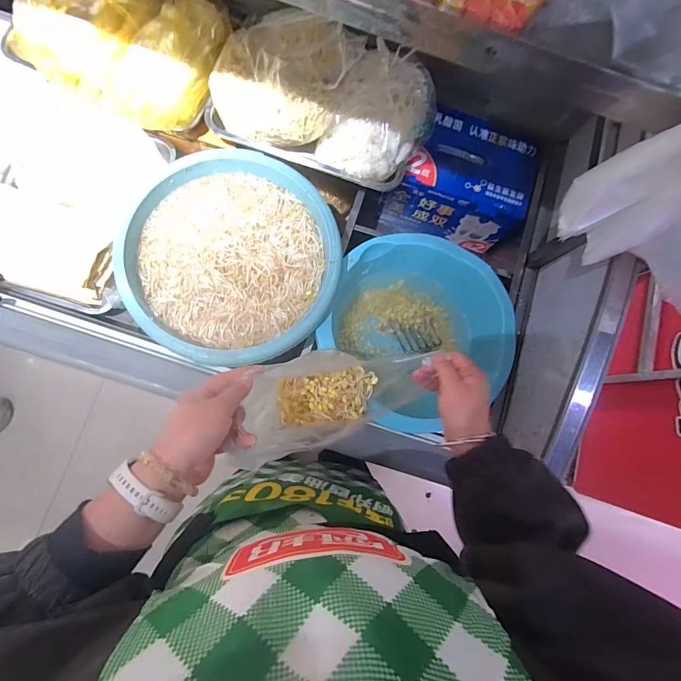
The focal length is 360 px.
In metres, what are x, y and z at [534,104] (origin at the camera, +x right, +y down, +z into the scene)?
(0.410, -0.500, 0.765)

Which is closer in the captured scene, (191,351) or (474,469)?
(474,469)

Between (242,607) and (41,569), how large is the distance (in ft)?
0.576

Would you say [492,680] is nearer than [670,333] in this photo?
Yes

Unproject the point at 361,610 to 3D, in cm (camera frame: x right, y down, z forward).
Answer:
(1.2, 15.1, 20.3)

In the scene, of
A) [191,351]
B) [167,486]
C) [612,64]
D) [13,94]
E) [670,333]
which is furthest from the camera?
[670,333]

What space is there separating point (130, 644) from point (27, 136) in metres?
1.138

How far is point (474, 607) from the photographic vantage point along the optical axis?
0.231 m

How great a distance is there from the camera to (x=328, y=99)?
652 millimetres

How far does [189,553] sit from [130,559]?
8.2 centimetres

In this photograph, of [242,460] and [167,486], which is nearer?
[167,486]

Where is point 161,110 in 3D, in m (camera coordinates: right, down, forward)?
(-0.312, -0.401, 0.629)

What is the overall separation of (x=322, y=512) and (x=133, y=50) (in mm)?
831

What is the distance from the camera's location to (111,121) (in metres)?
0.949

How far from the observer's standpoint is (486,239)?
87.9cm

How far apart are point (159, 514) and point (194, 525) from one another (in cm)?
13.7

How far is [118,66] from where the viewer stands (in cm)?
60.9

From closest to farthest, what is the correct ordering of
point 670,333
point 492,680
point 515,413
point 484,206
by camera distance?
point 492,680
point 515,413
point 484,206
point 670,333

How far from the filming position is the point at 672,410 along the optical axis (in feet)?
3.256

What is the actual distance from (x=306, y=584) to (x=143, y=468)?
17.2cm

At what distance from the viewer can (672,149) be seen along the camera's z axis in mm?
360

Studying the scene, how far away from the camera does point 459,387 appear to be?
0.410m

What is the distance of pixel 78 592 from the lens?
273 mm
